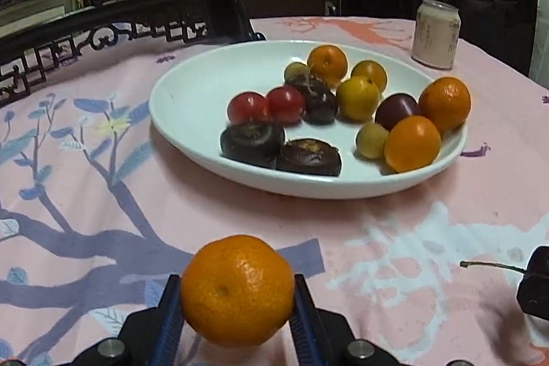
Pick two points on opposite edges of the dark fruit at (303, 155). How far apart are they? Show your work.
Actual size ~ 3.8 cm
Edge pixels: (278, 153), (341, 159)
Size in pixels = sqrt((341 - 278)**2 + (159 - 153)**2) = 63 px
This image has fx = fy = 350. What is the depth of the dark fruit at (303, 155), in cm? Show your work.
Depth = focal length * actual size / size in pixels = 350 * 3.8 / 63 = 21.1 cm
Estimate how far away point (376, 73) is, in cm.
28.6
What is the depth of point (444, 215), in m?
0.194
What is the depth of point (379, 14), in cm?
99.6
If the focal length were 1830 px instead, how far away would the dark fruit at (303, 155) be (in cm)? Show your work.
Depth = focal length * actual size / size in pixels = 1830 * 3.8 / 63 = 110.4 cm
